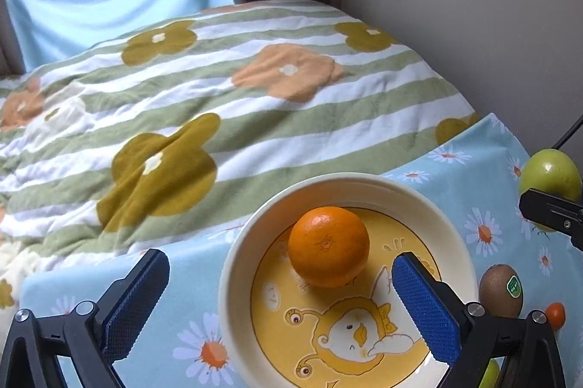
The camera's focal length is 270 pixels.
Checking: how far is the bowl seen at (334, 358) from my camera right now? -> 0.159 m or so.
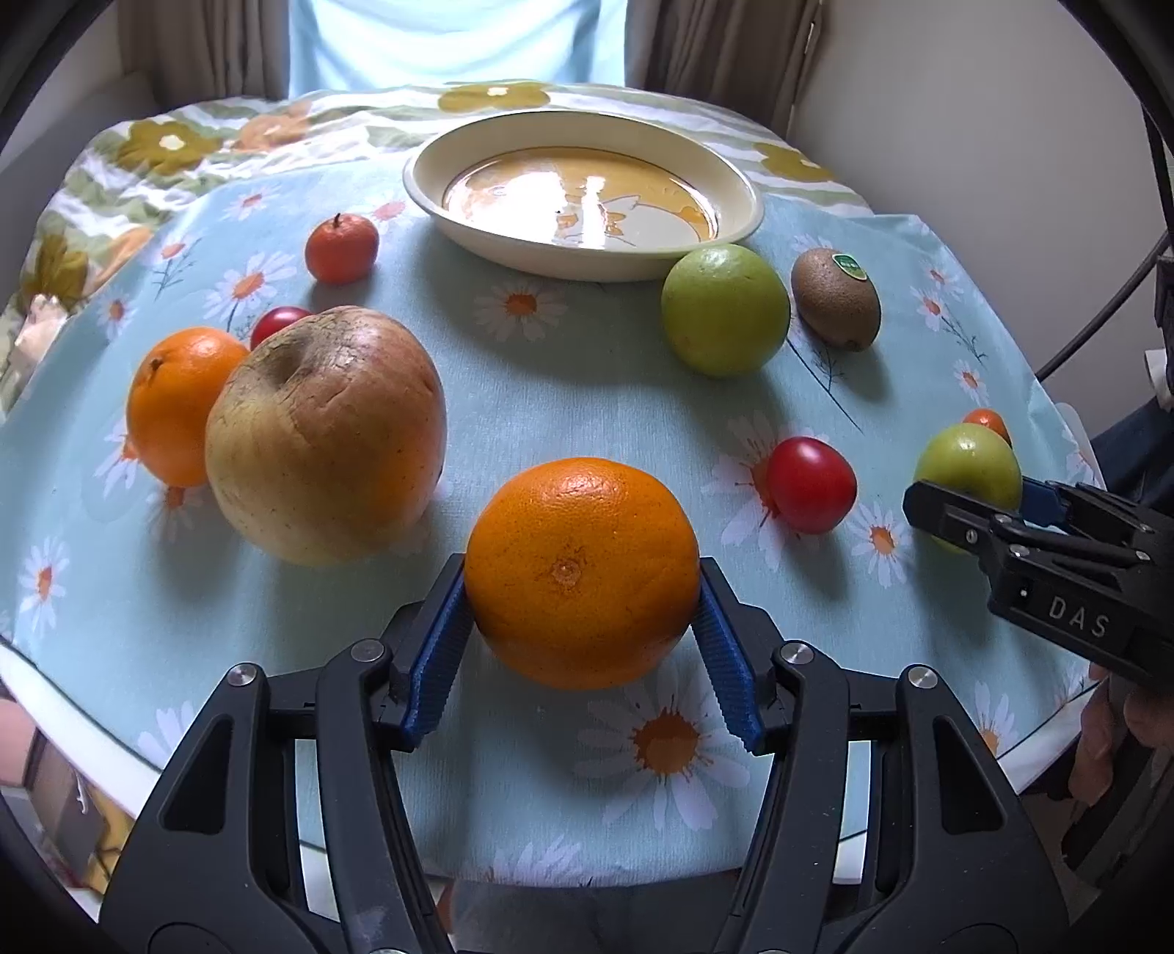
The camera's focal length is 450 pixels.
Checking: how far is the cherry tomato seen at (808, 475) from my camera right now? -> 0.136 m or so.
